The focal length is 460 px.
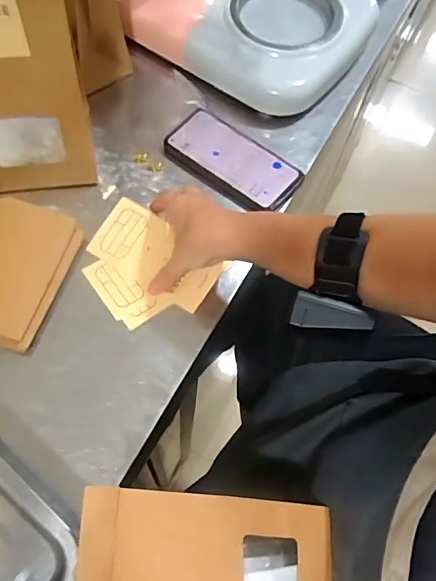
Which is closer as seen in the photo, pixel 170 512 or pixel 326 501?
pixel 170 512

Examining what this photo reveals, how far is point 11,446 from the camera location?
0.42m

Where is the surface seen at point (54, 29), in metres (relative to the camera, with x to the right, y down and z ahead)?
(-0.144, -0.218, 0.455)

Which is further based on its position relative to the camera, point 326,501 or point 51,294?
point 51,294

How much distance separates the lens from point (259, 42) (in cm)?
63.8

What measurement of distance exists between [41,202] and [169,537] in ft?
1.36

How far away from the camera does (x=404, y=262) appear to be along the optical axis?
0.36 m

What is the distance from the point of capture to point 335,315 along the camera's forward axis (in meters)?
0.38

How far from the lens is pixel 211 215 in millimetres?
446

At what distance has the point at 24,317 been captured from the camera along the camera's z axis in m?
0.46

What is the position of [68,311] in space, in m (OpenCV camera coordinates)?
(-0.156, 0.025, 0.479)

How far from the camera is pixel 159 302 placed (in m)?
0.49

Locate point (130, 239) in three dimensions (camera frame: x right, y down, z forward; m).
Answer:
(-0.096, -0.050, 0.520)

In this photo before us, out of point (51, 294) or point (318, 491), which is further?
point (51, 294)

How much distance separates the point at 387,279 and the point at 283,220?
0.10 m

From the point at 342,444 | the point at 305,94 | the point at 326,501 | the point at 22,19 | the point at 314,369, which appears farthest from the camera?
the point at 305,94

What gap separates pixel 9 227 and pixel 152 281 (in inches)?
6.44

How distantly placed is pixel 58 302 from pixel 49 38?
0.23 m

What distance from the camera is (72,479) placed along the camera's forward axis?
0.39 m

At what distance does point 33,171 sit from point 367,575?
1.679ft

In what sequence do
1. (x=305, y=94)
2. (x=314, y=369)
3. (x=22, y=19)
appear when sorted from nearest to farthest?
(x=22, y=19) < (x=314, y=369) < (x=305, y=94)

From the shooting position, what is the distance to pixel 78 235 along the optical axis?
52.6cm

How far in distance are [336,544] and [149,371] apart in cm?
23.4
